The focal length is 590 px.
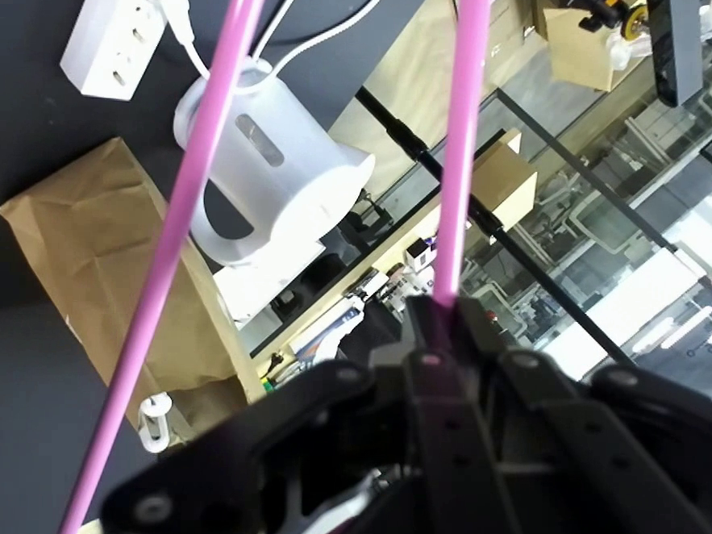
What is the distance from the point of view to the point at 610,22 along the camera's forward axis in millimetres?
645

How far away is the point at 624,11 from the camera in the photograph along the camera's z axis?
0.634 meters

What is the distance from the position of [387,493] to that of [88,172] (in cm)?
57.6

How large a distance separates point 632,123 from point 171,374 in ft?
15.946

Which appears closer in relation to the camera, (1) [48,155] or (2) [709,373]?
(1) [48,155]

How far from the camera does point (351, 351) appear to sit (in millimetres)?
2147

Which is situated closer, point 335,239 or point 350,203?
point 350,203

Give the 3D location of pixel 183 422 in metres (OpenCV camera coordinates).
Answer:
(-0.196, 0.177, 0.665)

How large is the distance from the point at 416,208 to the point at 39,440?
50.39 inches

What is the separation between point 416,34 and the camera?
8.131ft

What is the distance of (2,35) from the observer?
446 mm

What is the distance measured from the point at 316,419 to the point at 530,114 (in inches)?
166.25

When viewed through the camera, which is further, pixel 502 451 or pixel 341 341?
pixel 341 341

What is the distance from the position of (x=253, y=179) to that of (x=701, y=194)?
14.043ft

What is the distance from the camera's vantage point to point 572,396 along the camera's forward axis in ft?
0.374

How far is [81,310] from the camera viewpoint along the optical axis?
20.38 inches

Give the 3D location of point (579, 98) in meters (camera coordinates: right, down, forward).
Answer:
(1.703, -1.291, 4.586)

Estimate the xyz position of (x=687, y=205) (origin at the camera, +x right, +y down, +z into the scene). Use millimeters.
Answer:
(2278, -424, 4150)

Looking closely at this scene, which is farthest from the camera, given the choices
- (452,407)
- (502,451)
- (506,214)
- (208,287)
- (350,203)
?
(506,214)

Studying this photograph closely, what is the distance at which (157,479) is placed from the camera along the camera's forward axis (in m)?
0.088

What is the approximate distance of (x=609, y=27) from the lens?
649 millimetres

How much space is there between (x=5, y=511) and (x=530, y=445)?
30.60 inches

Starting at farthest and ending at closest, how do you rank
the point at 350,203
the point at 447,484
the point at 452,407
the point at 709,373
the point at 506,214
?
the point at 709,373
the point at 506,214
the point at 350,203
the point at 452,407
the point at 447,484
